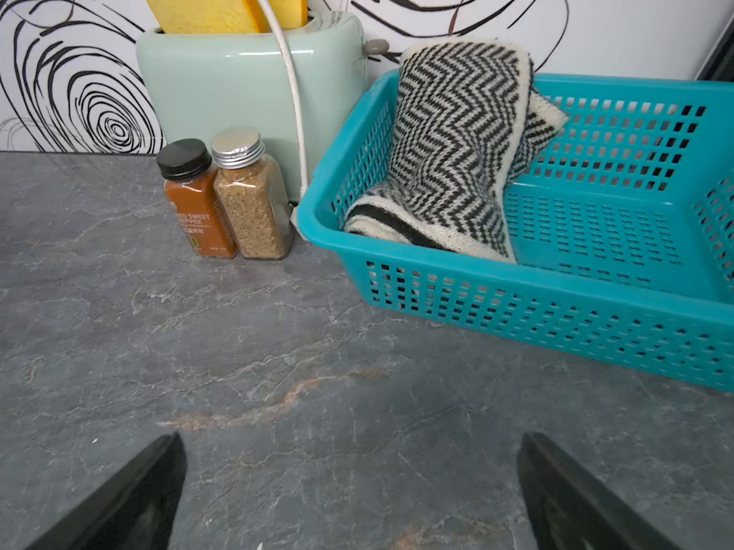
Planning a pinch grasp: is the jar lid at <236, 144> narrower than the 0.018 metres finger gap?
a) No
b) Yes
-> a
